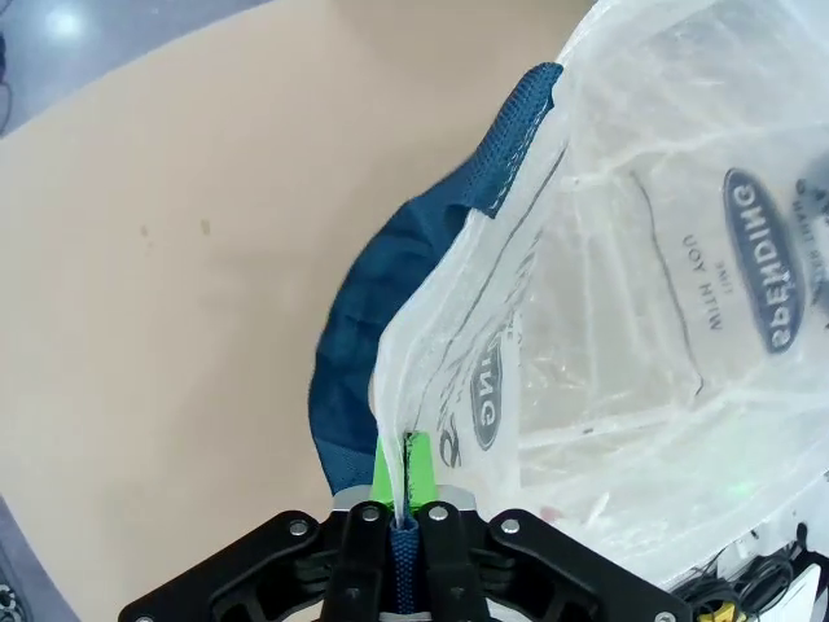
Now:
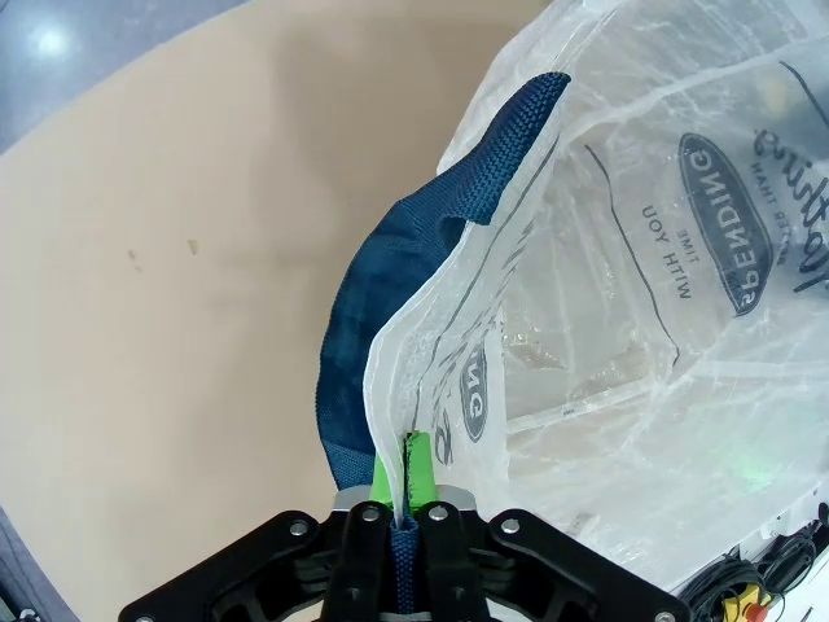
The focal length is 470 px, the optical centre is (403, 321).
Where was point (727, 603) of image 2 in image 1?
[702, 618]
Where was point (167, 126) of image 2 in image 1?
[179, 118]
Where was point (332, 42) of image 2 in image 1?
[344, 48]
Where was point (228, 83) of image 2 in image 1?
[241, 81]
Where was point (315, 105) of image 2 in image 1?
[324, 108]
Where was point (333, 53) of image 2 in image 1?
[344, 59]
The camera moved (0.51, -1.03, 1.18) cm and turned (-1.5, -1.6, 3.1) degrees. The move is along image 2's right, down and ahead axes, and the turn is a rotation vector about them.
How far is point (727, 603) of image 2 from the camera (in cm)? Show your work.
In image 1: (702, 618)
Lens distortion: too large to triangulate
Estimated depth ≈ 53.4 cm
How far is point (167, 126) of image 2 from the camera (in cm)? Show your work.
In image 1: (179, 118)
Lens distortion: too large to triangulate
Estimated depth ≈ 33.0 cm
